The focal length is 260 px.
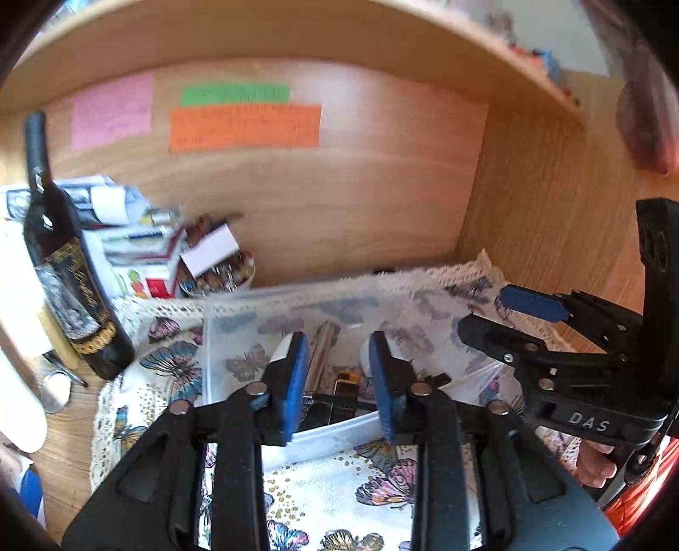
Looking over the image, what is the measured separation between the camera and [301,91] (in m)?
0.279

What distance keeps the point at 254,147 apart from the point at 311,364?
280mm

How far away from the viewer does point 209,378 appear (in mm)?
159

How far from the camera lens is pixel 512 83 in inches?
6.95

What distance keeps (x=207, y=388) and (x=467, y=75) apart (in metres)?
0.400

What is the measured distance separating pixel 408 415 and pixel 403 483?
0.167m

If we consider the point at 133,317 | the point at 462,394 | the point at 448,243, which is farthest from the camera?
the point at 448,243

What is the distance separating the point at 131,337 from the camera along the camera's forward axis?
24.3 centimetres

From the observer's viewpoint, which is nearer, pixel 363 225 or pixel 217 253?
pixel 217 253

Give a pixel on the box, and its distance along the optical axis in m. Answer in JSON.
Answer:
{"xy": [331, 432], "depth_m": 0.142}

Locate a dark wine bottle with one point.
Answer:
(68, 271)

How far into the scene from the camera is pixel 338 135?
0.331 meters

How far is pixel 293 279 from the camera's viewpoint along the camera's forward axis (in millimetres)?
431

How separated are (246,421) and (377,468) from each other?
0.588 feet

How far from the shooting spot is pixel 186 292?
0.283 meters

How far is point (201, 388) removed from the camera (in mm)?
213

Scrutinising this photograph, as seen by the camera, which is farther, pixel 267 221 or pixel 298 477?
pixel 267 221

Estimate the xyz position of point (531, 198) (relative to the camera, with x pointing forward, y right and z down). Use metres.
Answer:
(0.324, 0.309, -0.122)

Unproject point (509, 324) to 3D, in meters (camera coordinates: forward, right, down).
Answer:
(0.354, 0.276, 0.083)
